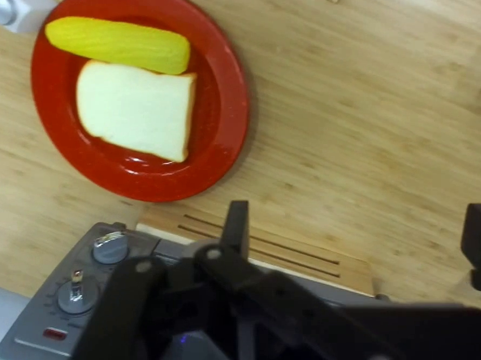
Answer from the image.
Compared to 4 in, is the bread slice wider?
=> Yes.
